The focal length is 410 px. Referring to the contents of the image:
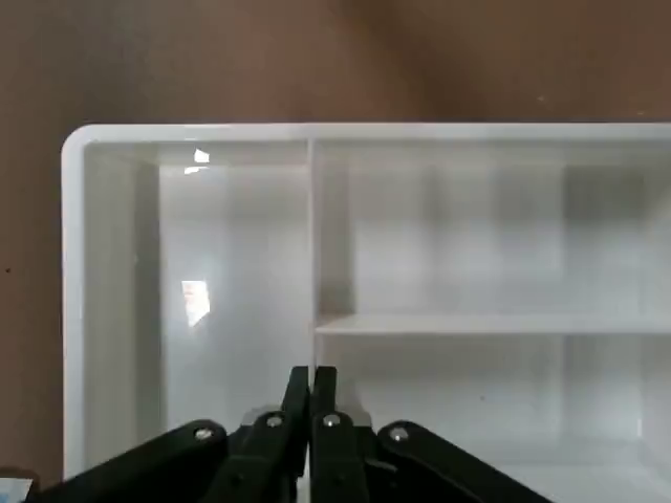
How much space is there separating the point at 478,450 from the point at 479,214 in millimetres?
104

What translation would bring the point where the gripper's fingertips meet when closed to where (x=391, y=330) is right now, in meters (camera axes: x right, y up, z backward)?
(0.031, 0.020, -0.012)

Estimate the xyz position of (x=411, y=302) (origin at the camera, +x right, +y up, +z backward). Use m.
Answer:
(0.032, -0.019, -0.176)

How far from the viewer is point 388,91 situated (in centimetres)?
32.6

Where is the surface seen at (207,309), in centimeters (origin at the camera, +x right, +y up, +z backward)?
(-5.5, -2.2, -17.1)

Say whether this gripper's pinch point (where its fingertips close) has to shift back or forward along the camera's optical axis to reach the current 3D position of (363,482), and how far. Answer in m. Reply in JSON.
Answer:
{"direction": "back", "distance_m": 0.078}

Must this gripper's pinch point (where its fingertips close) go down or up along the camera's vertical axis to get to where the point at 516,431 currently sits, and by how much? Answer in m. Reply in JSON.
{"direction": "down", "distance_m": 0.026}

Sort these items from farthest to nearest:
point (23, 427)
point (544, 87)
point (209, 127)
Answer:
point (544, 87)
point (23, 427)
point (209, 127)

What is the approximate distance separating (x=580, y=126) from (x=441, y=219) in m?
0.060

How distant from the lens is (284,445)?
0.331ft

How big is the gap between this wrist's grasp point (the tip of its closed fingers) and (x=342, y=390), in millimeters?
24

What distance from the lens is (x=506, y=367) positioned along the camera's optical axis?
0.586 feet

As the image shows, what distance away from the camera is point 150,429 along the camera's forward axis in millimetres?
169

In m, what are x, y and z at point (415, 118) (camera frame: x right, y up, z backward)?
(0.063, 0.112, -0.327)

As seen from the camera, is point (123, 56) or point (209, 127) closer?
point (209, 127)

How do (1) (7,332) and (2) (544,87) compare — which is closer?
(1) (7,332)

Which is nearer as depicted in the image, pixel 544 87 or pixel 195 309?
pixel 195 309

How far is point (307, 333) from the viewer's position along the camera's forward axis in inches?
6.82

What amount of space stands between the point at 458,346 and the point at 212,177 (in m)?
0.128

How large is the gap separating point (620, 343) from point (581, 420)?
0.038 meters

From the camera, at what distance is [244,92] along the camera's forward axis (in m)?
0.316

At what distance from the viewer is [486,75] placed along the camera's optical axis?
335 mm

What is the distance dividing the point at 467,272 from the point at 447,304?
0.053ft

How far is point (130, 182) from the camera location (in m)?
0.161

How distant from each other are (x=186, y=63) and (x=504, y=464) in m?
0.338

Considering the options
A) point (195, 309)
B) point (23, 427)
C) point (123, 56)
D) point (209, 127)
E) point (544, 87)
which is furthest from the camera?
point (544, 87)

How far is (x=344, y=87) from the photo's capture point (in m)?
0.323
